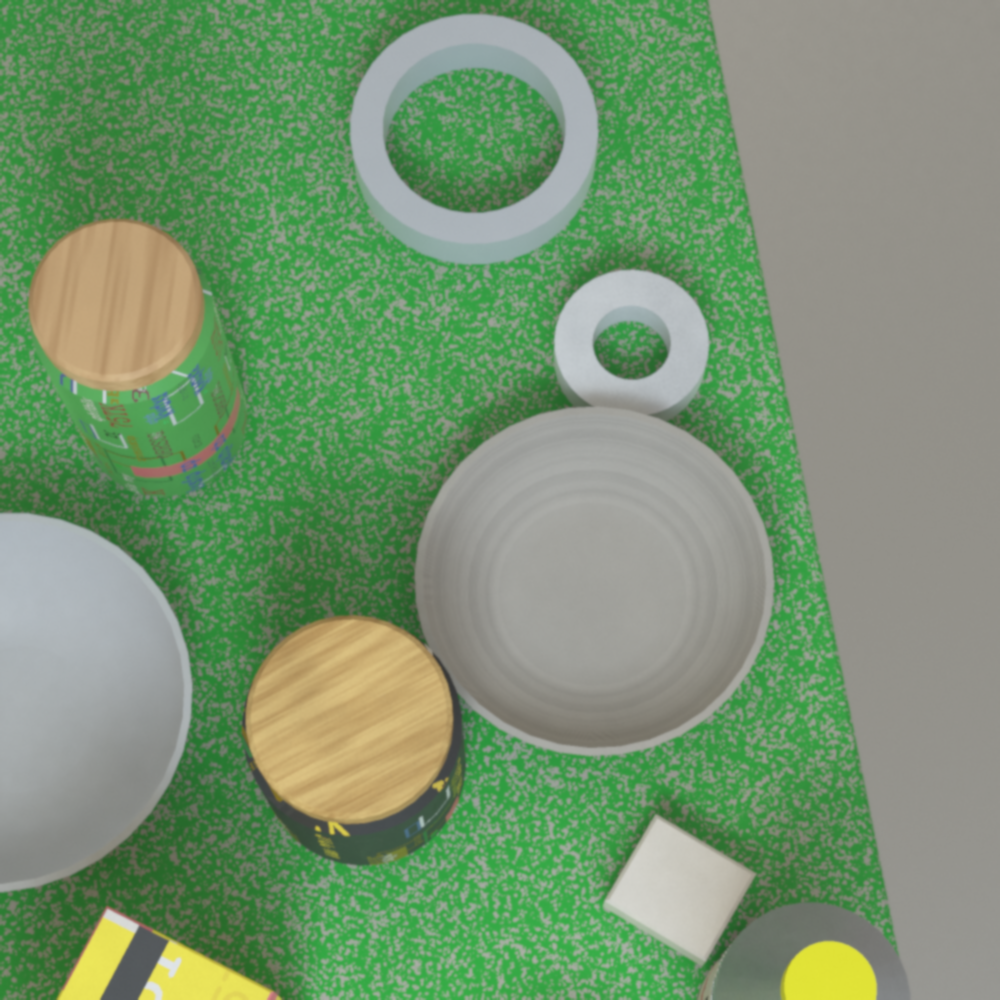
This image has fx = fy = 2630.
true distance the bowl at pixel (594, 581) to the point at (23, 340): 258mm
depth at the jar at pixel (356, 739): 937mm
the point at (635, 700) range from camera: 1042mm
